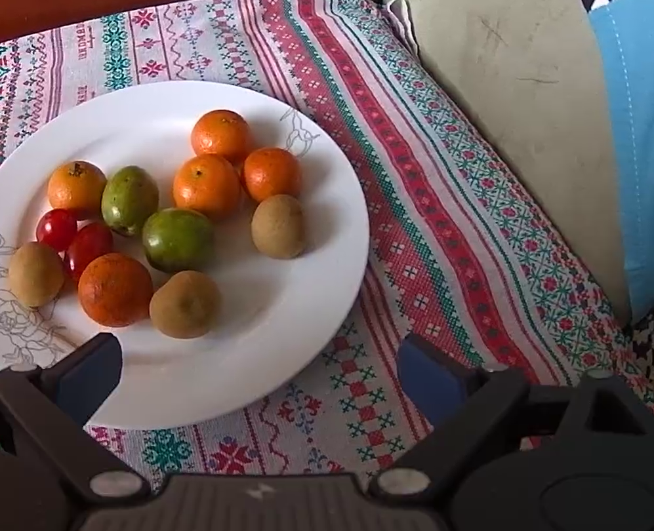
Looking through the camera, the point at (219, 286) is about 0.211 m away.
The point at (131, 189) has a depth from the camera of 0.206 m.
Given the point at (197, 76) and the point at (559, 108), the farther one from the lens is the point at (197, 76).
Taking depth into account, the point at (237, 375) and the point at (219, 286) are 0.045 m apart.
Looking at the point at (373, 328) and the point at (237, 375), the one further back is the point at (373, 328).
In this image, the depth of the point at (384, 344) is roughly 0.211 m.
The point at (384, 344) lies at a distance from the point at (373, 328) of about 0.009 m.
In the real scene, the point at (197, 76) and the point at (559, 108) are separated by 0.221 m, point to point.
